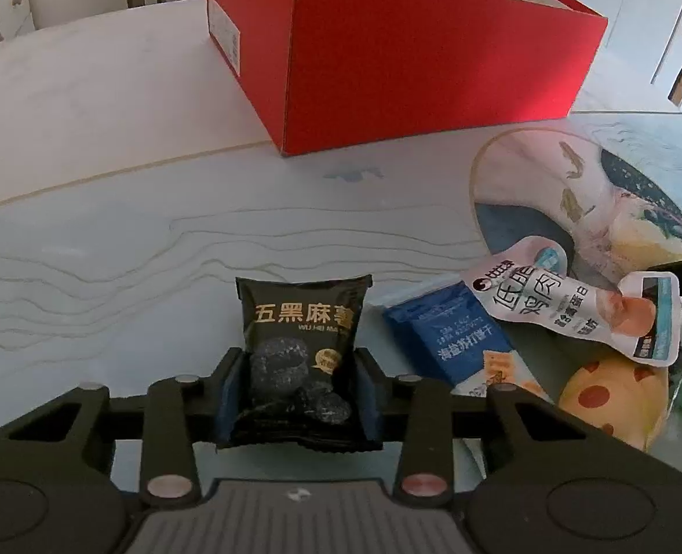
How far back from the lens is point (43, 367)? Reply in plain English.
The depth at point (43, 367) is 152 millimetres.
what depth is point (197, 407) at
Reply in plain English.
In camera coordinates, point (197, 407) has a depth of 97 millimetres.
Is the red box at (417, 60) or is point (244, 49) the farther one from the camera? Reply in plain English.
Between point (244, 49) and the red box at (417, 60), the one that lies farther from the camera is point (244, 49).
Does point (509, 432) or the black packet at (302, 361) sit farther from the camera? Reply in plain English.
Comparing the black packet at (302, 361) and point (509, 432), the more distant object is the black packet at (302, 361).
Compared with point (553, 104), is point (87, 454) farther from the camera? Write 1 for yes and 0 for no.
0
